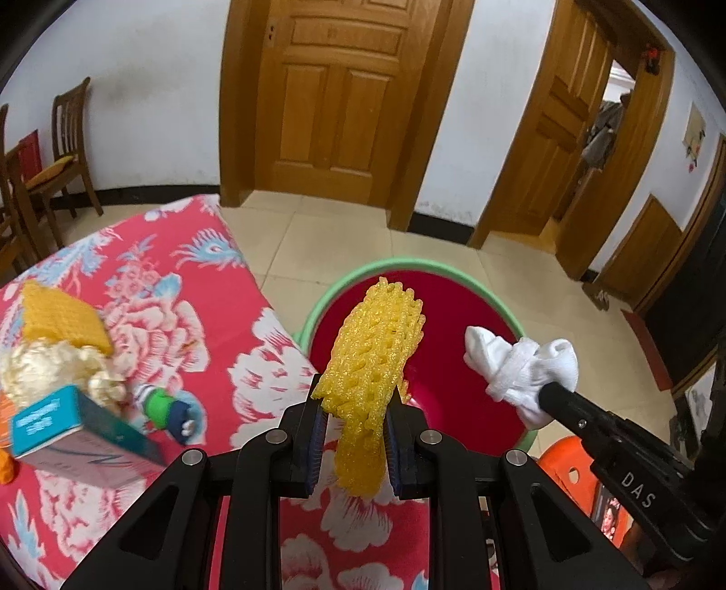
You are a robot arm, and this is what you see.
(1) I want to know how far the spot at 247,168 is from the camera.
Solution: 1.27 m.
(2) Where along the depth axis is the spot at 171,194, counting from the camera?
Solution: 1.22 m.
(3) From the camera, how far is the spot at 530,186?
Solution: 1.43 m.
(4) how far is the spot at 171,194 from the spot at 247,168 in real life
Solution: 0.47 m.
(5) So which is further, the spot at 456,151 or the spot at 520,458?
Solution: The spot at 456,151.
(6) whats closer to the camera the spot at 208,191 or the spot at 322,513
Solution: The spot at 322,513.
